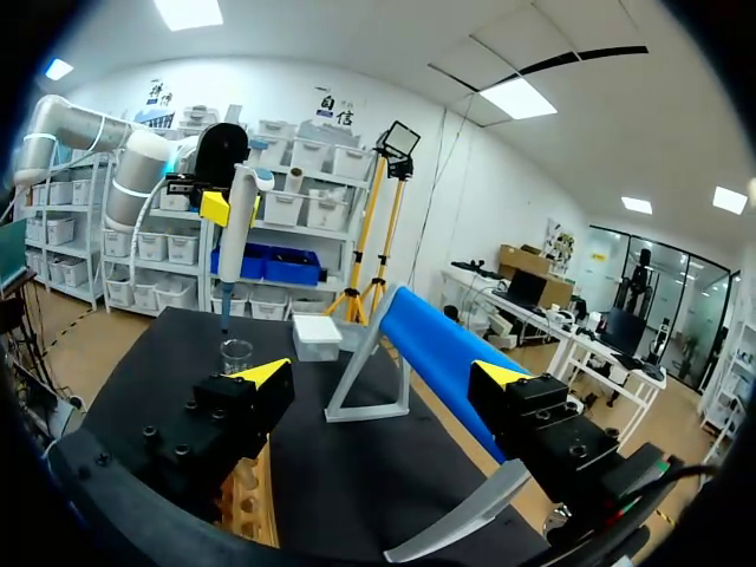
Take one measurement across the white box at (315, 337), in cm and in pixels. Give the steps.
Real size ~ 11.9 cm
Endpoints: (293, 337), (343, 337)
Size in pixels = 343 - 293 = 50 px
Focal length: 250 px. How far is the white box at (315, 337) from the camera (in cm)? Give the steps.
Depth = focal length * real size / size in pixels = 250 * 11.9 / 50 = 59.5 cm
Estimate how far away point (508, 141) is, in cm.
273.5
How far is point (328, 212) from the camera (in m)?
1.75
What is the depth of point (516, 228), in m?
3.23
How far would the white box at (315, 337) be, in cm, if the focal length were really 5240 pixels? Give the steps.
Depth = focal length * real size / size in pixels = 5240 * 11.9 / 50 = 1247.1 cm
